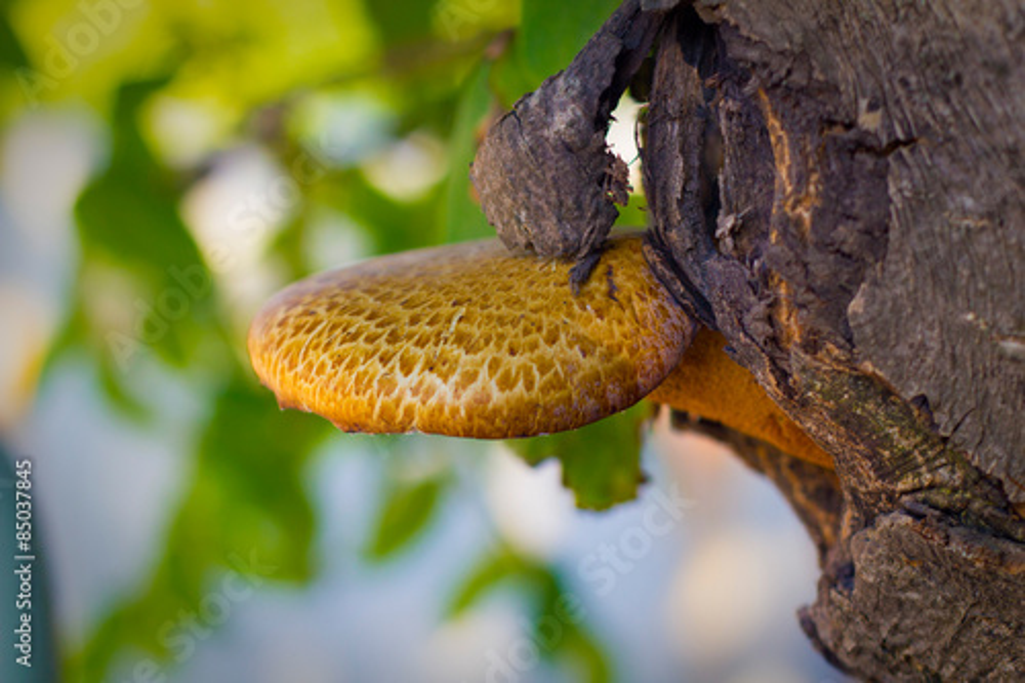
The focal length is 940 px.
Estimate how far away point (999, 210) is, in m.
0.153
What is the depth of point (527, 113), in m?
0.184
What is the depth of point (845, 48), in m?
0.157
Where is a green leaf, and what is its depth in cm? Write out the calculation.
Pixel: (460, 161)
Edge pixels: (458, 240), (480, 64)
Apparent size = √((480 − 458)² + (240 − 64)²) = 177 px
True size ≈ 5.6 cm
Depth = focal length × true size / apparent size = 940 × 5.6 / 177 = 29.7 cm
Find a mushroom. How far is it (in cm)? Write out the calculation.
Pixel: (499, 349)
Edge pixels: (253, 329), (831, 460)
Apparent size = √((831 − 253)² + (460 − 329)²) = 593 px
True size ≈ 11.6 cm
Depth = focal length × true size / apparent size = 940 × 11.6 / 593 = 18.4 cm
